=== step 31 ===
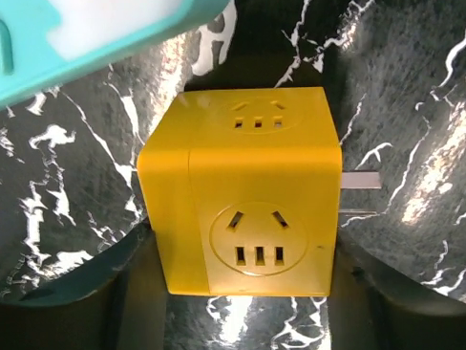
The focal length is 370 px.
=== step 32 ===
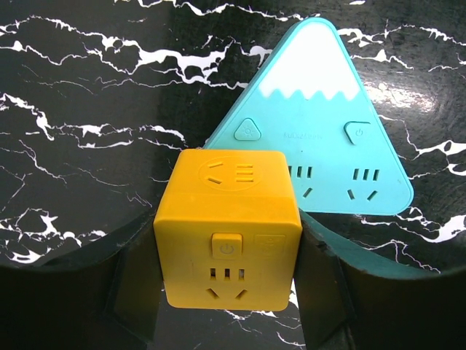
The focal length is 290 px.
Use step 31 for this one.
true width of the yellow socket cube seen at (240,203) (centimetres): 5.9
